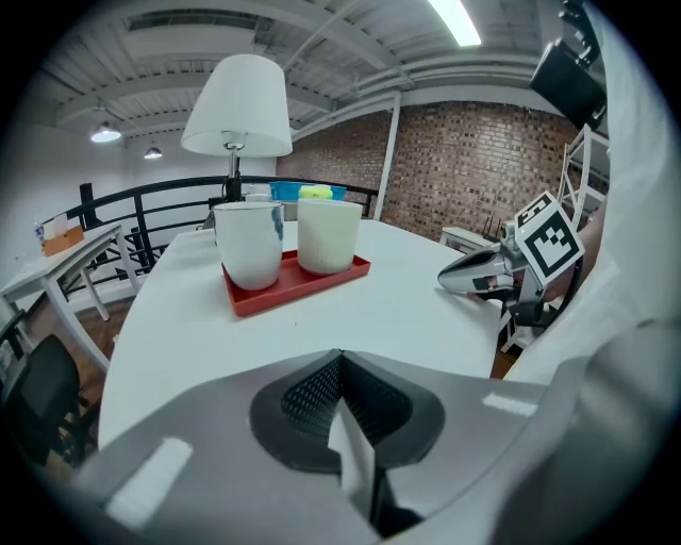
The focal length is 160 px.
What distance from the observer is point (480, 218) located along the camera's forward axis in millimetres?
1441

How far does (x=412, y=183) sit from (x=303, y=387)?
253.4 centimetres

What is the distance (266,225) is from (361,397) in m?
0.158

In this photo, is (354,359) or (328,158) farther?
(328,158)

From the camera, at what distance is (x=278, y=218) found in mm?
153

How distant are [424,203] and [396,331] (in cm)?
229.6

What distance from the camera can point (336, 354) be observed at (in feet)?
0.318

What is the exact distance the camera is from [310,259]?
0.711 feet

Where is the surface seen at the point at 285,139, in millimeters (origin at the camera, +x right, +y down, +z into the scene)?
(-97, -233, 232)

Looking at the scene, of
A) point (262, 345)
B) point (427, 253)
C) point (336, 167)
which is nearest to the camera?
point (262, 345)

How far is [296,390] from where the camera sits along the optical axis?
0.201ft

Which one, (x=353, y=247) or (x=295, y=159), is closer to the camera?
(x=353, y=247)

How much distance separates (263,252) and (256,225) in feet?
0.098

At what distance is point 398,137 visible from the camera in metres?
1.928

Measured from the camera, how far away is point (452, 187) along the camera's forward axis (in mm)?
1599

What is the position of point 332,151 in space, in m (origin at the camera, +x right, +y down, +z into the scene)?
(-0.174, -2.668, 3.119)

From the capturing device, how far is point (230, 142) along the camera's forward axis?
217 mm
